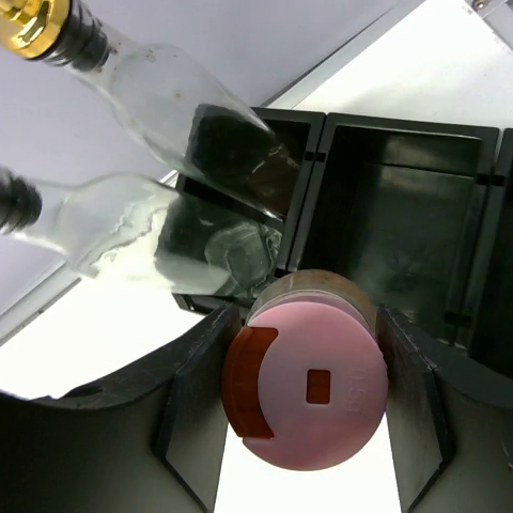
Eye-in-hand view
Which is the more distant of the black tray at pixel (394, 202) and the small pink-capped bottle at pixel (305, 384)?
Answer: the black tray
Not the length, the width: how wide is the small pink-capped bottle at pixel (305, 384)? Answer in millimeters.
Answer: 44 millimeters
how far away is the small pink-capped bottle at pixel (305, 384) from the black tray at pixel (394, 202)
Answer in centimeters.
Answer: 27.2 centimeters
